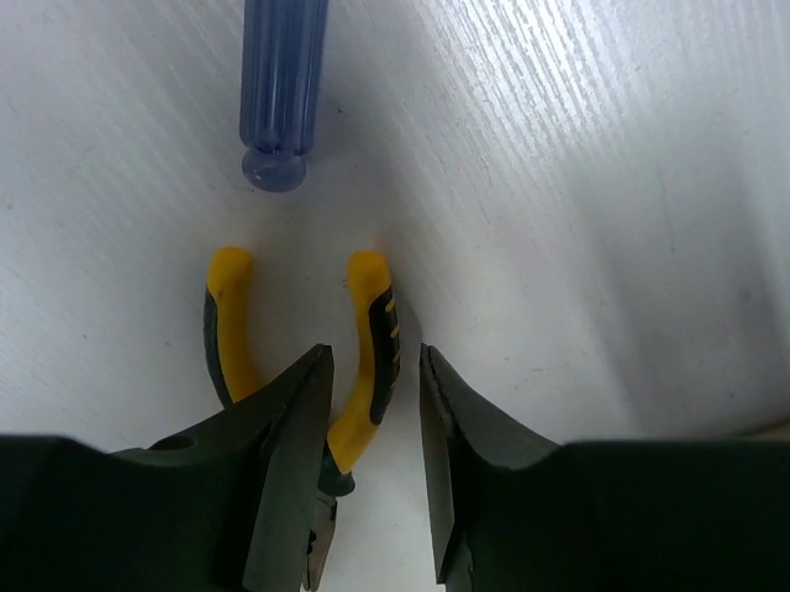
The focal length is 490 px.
1. If this photo were turned upside down, which would then appear higher in it: the yellow-and-black pliers seen at [231, 326] or the blue screwdriver handle seen at [282, 86]?
the yellow-and-black pliers
2. Cropping in from just one edge, from which edge, bottom or top, would the yellow-and-black pliers seen at [231, 326] survive longer than the blue screwdriver handle seen at [282, 86]?
top
